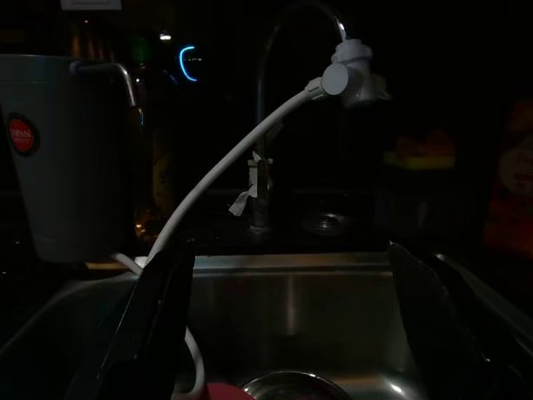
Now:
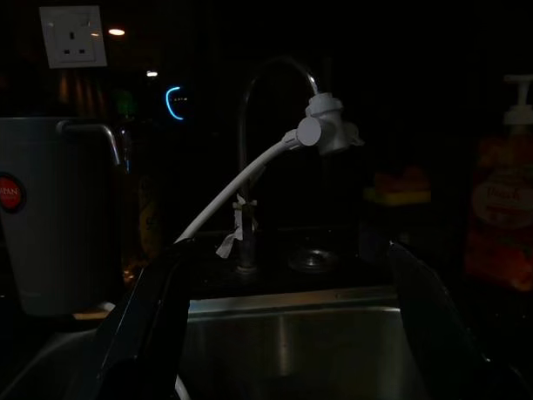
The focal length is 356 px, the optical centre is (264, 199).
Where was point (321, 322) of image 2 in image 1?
[333, 283]
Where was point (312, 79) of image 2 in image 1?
[340, 25]
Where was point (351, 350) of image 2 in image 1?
[361, 313]
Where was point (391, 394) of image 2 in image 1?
[398, 358]
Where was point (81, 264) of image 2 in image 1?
[93, 213]
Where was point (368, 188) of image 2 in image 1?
[389, 152]
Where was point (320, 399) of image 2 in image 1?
[327, 359]
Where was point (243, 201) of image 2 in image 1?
[259, 158]
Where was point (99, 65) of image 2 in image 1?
[113, 9]
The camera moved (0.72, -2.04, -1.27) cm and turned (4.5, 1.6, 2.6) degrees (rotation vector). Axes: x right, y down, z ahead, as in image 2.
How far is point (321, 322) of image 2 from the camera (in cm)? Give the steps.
Same point in image 1: (333, 283)
Lens distortion: small
Without the rotation = (333, 283) rotated by (-4.5, -1.6, -2.6) degrees = (329, 310)
Shift in y = 310 − 322 = -12 px
Pixels from centre = 310 − 199 = 111 px
Depth = (focal length × move down − pixels from centre × move ahead) ÷ shift = (356 × (-2.04) − 111 × (-1.27)) ÷ (-12) = (-726.24 − (-140.97)) ÷ (-12) = -585.27 ÷ (-12) = 48.8 cm
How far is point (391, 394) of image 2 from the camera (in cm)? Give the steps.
Same point in image 1: (398, 358)
Lens distortion: small
Without the rotation = (398, 358) rotated by (-4.5, -1.6, -2.6) degrees = (400, 385)
Shift in x = 400 − 391 = 9 px, too small to triangulate
Depth by eye ≈ 47.8 cm
